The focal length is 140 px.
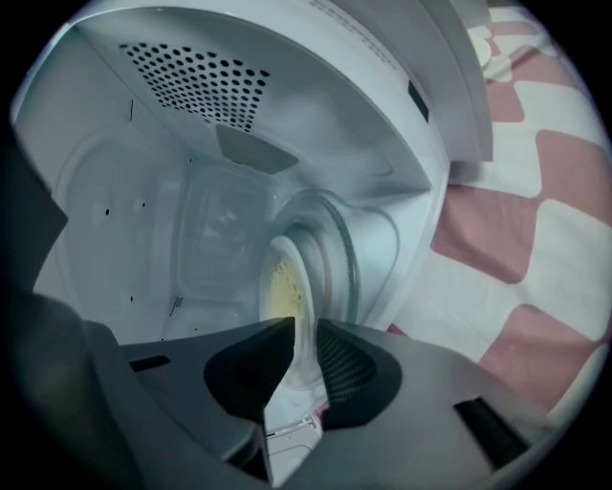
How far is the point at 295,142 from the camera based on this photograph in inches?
3.05

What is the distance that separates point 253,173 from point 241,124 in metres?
0.159

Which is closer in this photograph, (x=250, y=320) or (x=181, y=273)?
(x=181, y=273)

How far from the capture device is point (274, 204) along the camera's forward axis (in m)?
0.273

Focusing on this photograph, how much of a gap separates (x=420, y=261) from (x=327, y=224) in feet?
0.282

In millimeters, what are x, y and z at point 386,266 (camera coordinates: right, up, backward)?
(53, -14, -87)

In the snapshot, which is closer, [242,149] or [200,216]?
[242,149]

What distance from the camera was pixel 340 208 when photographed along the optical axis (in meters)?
0.128

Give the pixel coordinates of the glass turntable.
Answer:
(337, 252)

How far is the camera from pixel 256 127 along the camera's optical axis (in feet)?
0.231

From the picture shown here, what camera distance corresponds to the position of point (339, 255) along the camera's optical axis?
0.122 metres

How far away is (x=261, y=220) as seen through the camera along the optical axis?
10.80 inches

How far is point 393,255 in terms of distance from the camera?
8.4cm

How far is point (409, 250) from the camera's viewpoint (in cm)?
7.6

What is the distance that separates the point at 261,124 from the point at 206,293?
31.9cm

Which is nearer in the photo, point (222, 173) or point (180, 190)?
point (180, 190)

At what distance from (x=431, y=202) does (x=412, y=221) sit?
0.017 meters

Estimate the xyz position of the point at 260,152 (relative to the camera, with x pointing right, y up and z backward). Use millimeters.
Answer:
(-40, 82, -112)
